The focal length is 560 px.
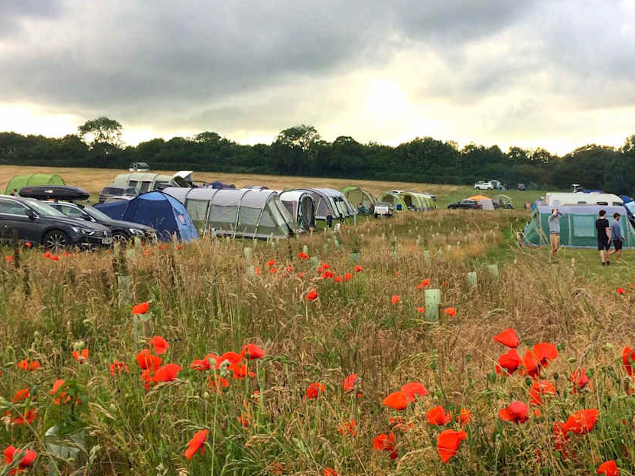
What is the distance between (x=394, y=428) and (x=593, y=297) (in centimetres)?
251

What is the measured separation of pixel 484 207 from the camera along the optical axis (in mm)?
48319

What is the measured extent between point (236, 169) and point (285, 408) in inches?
3069

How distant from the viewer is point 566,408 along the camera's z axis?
178cm

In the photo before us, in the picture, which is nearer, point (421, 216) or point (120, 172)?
point (421, 216)

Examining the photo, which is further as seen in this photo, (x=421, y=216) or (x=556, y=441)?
(x=421, y=216)

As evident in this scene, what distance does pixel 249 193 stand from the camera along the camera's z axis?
2205 cm

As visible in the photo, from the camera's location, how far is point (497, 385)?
224cm

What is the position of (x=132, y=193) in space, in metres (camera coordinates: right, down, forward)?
(-11.26, -2.76, 35.87)

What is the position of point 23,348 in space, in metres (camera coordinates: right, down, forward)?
(-1.95, 0.74, 3.98)

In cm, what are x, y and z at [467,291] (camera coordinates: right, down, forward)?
(184, 66, 673)

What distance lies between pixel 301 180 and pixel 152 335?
6864cm

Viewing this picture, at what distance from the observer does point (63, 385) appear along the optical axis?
7.53ft

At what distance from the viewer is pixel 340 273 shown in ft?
22.6

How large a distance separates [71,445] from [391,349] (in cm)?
239

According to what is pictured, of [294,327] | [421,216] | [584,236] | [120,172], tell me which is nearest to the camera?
[294,327]

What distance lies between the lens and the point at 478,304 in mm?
5814

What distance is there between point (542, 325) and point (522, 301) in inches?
30.3

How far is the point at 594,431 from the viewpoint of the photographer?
1.96m

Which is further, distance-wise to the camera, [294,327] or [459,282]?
[459,282]

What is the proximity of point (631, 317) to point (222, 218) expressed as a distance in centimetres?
1853

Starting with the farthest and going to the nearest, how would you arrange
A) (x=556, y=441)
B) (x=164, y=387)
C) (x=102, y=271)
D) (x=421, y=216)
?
1. (x=421, y=216)
2. (x=102, y=271)
3. (x=164, y=387)
4. (x=556, y=441)

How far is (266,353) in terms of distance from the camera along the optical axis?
3.49 metres
